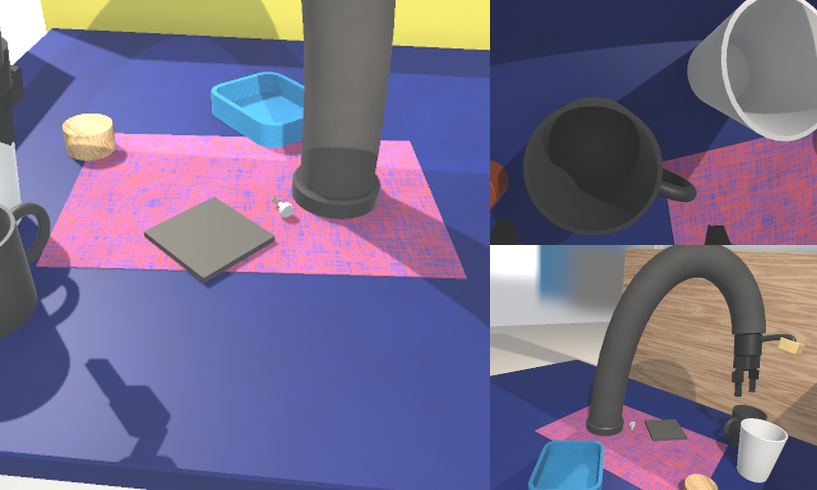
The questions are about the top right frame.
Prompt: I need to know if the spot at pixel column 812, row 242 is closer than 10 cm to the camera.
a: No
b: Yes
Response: a

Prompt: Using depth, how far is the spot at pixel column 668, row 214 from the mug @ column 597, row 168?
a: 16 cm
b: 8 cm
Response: b

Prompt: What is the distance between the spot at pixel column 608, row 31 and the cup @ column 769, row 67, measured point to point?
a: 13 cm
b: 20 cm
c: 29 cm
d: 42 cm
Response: a

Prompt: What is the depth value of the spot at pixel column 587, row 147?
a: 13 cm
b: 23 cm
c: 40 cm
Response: b

